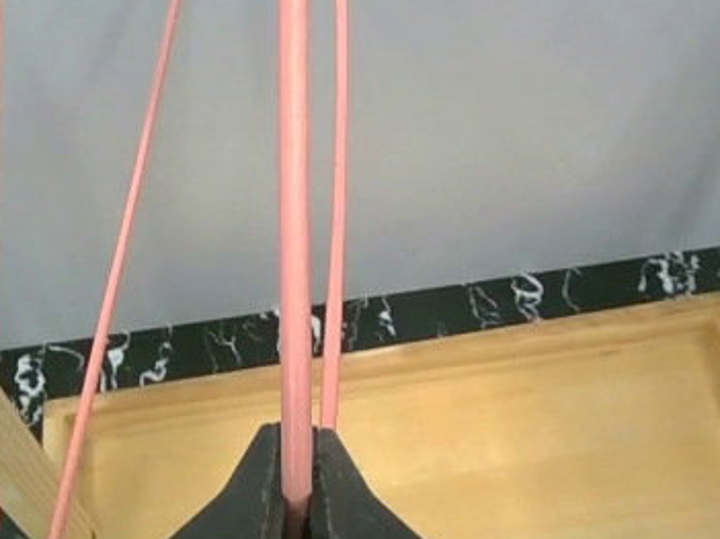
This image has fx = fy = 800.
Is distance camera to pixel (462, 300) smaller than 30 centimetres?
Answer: No
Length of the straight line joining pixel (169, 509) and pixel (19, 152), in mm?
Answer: About 283 millimetres
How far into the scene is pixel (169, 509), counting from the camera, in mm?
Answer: About 595 millimetres
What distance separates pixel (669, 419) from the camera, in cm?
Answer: About 65.2 centimetres
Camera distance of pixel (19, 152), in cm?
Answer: About 53.3 centimetres
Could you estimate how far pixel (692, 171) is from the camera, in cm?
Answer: About 68.3 centimetres
